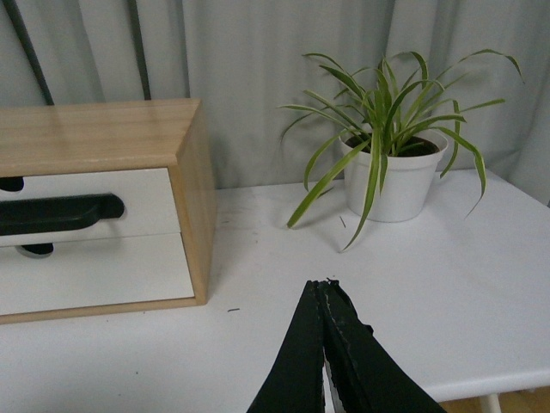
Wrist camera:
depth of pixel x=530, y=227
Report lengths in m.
Roughly 0.571m
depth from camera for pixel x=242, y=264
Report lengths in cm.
Roughly 51.8cm
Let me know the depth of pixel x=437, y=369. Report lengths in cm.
Roughly 35.9cm
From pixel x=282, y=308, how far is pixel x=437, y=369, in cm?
Roughly 18.7cm
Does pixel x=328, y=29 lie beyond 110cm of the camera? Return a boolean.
False
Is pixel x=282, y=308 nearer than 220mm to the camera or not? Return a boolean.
False
